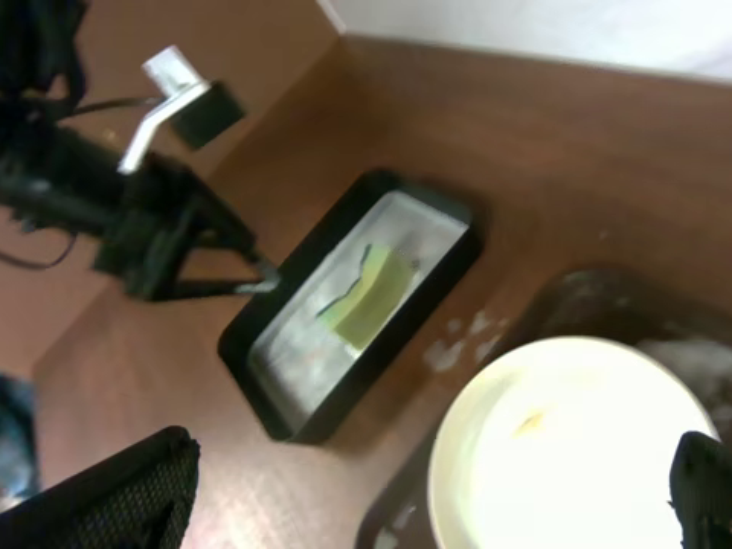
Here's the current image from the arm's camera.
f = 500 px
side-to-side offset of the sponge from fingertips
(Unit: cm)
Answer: 7.0 cm left
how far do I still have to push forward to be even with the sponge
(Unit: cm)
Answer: About 31.9 cm
